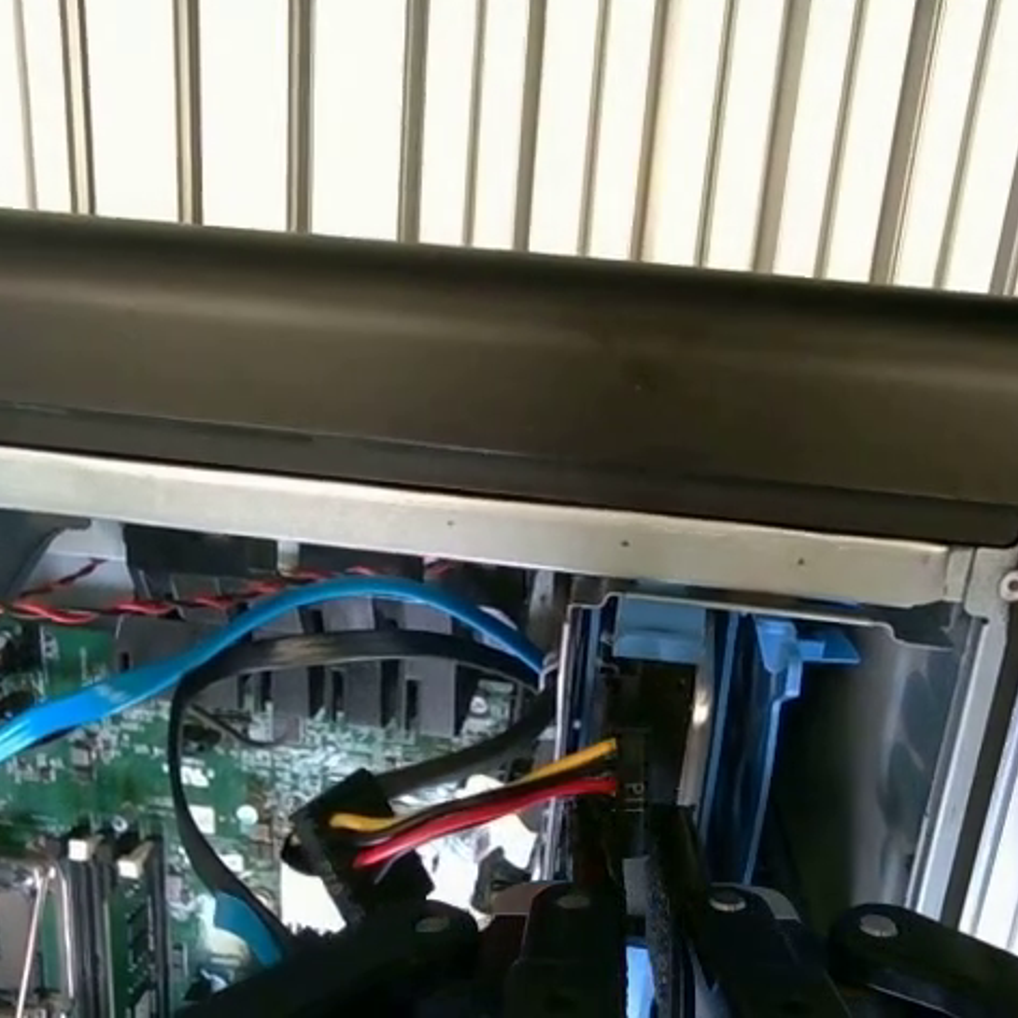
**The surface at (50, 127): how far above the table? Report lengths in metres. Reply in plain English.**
It's 0.000 metres up.

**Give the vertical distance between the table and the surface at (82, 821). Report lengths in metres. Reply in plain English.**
It's 0.026 metres up.

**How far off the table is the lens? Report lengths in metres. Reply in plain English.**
It's 0.302 metres up.

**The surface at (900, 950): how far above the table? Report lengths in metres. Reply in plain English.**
Its height is 0.221 metres.

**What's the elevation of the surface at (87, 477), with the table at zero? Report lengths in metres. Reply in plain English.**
Its height is 0.173 metres.

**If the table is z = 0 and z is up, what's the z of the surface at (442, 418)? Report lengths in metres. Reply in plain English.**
Its height is 0.174 metres.

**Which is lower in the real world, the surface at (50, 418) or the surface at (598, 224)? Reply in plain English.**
It's the surface at (598, 224).

